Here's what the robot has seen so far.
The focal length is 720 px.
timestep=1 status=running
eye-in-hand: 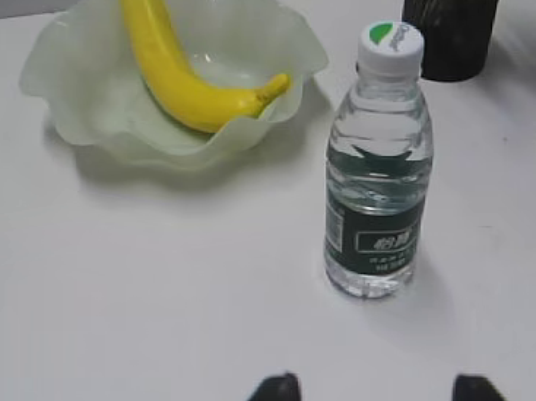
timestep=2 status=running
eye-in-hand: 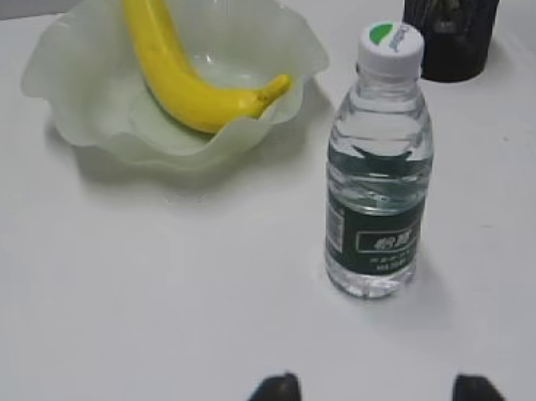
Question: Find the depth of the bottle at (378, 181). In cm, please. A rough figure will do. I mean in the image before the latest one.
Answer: 38

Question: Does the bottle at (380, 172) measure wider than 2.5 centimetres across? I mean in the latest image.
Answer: Yes.

